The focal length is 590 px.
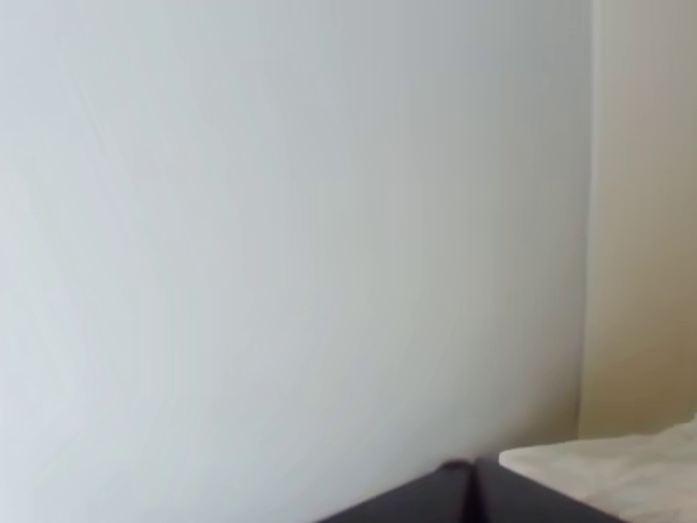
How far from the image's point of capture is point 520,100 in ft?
2.552

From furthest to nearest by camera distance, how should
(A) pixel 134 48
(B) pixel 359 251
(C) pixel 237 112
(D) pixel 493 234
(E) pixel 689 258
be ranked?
(E) pixel 689 258, (D) pixel 493 234, (B) pixel 359 251, (C) pixel 237 112, (A) pixel 134 48

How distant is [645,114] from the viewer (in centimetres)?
97.4

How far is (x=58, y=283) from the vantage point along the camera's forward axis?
47.9cm

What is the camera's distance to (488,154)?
2.495 feet

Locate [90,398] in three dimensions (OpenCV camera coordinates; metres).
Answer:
(-0.252, 0.121, 0.510)

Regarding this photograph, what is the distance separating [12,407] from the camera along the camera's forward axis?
0.465m

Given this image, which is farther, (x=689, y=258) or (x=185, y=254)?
(x=689, y=258)

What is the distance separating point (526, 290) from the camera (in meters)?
0.863

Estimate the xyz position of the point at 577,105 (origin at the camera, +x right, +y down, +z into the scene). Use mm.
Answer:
(354, -257, 858)

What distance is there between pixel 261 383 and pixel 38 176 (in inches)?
12.52

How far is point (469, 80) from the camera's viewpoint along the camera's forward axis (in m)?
0.716

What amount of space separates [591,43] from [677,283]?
0.636 metres

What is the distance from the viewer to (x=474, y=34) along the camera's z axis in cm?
70.7

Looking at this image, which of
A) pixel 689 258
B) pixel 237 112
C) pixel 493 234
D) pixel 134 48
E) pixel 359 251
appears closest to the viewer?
pixel 134 48

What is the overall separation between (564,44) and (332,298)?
529mm

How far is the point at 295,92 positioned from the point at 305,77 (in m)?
0.020

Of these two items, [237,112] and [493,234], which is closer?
[237,112]

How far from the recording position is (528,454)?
61.2cm

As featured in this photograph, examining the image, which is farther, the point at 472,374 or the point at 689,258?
the point at 689,258

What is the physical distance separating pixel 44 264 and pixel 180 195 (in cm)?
14.3

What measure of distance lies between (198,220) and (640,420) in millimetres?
1117

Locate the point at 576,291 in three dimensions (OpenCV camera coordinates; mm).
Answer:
(386, 49, 942)
